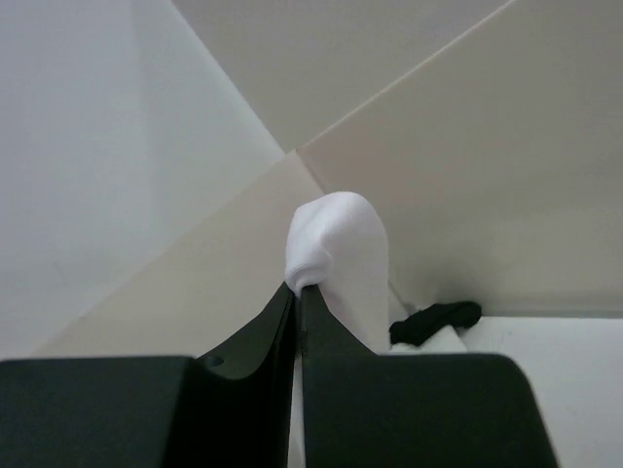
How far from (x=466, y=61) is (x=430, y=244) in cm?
40.6

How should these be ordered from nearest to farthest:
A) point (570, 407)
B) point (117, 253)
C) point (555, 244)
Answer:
point (570, 407) → point (555, 244) → point (117, 253)

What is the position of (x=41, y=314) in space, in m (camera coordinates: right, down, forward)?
(-0.510, 0.144, 0.710)

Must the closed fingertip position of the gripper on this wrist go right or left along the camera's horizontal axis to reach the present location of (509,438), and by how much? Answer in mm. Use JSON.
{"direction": "right", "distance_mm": 20}

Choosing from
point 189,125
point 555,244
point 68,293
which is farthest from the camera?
point 189,125

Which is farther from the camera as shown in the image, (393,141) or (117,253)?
(117,253)

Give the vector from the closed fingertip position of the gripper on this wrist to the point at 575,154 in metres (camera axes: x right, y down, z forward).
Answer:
(0.386, -0.140, 0.401)

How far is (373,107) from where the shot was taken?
724 mm

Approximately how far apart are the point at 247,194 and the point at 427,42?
51.3 centimetres

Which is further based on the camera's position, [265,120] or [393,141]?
[265,120]

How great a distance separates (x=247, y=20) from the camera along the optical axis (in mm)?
842

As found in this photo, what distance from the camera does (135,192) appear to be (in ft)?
2.77

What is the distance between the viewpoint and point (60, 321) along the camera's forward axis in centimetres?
73.0

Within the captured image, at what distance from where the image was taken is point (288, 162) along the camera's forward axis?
1.00 metres

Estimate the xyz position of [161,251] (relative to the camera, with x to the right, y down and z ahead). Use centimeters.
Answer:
(-32.8, 2.9, 82.5)

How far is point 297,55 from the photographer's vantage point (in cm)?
81.0

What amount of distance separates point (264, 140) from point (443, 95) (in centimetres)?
55.2

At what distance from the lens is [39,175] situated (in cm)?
75.1

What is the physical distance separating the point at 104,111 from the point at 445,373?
3.197 ft

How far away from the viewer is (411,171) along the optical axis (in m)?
0.76

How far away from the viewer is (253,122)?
1.04m

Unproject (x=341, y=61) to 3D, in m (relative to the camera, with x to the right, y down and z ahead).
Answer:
(0.055, -0.344, 0.748)

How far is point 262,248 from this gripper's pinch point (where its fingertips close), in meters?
0.79

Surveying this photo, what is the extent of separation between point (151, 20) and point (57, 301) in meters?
0.69

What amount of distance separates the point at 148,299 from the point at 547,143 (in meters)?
0.76

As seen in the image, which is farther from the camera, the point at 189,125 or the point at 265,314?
the point at 189,125

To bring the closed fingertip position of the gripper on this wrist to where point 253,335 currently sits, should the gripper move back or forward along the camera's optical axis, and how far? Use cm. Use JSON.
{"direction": "back", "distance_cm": 5.8}
